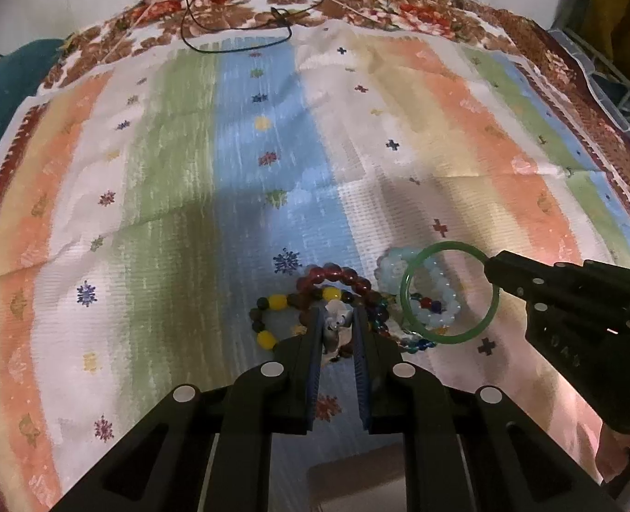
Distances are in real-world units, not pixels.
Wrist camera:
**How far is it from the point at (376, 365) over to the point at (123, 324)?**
Roughly 21 cm in a straight line.

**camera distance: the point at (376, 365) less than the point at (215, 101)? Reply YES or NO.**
YES.

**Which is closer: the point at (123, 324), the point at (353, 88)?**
That would be the point at (123, 324).

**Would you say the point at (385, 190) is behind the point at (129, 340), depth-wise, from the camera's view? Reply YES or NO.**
YES.

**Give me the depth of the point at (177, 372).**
Around 18 cm.

